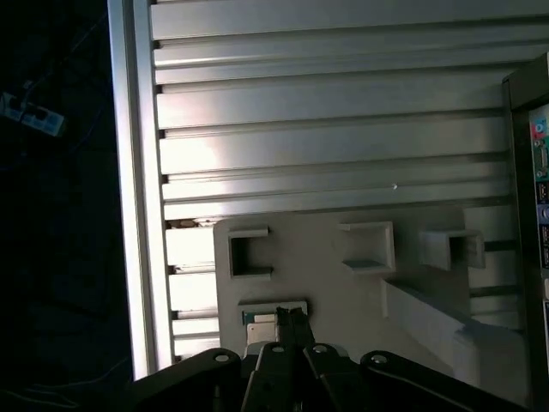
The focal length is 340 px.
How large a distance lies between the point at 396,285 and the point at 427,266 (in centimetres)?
4.0

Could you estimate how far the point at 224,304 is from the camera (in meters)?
0.291

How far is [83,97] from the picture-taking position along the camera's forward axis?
1125 millimetres

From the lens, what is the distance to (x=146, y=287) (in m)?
0.299

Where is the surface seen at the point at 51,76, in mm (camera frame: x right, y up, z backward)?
(-744, 455, -1127)

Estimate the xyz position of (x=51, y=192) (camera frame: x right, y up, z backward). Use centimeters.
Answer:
(-73.4, 6.6, -111.8)

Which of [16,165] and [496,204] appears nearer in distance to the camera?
[496,204]

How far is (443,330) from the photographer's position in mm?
191

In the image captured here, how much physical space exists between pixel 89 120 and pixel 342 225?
1.125 m

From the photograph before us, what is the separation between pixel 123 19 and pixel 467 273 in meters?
0.376

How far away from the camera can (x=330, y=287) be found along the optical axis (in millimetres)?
291

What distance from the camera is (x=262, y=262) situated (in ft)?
0.958

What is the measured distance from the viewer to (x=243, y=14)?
29.9 cm

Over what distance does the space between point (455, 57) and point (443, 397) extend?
1.004ft

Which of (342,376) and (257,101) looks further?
(257,101)

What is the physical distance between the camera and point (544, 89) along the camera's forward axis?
0.248m

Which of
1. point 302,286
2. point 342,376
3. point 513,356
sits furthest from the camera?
point 302,286

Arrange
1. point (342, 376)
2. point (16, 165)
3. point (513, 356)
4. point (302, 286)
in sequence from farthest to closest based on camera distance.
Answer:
point (16, 165) > point (302, 286) > point (513, 356) > point (342, 376)

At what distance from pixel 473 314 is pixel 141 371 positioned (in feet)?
0.971

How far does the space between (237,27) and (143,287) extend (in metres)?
0.243

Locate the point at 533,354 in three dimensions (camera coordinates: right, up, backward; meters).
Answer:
(0.219, -0.119, -0.282)

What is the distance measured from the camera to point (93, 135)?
1.122 m

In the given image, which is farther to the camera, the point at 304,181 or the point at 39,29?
the point at 39,29
